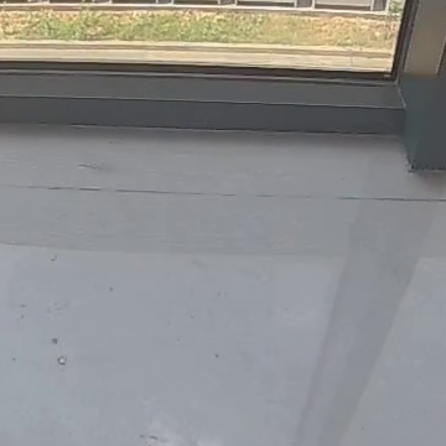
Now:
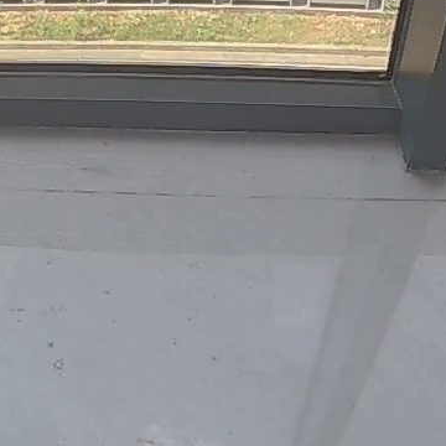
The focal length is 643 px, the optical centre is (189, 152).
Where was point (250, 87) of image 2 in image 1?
[255, 87]
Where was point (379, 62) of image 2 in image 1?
[383, 63]
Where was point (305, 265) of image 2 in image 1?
[308, 265]
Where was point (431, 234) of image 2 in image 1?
[434, 235]
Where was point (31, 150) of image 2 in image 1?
[36, 148]
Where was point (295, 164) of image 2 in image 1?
[299, 163]
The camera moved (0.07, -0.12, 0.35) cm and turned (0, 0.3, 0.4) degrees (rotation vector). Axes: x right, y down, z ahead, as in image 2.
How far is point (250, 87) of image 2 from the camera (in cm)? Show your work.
In image 1: (255, 87)
Lens distortion: small
With the camera's turn undone = (255, 87) rotated by (0, -0.3, -0.4) degrees = (251, 87)
Shift in x = 251 - 250 = 1 px, too small to triangulate
Estimated depth ≈ 98.5 cm
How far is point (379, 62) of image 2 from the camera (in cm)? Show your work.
In image 1: (383, 63)
Lens distortion: too large to triangulate
Estimated depth ≈ 100.1 cm
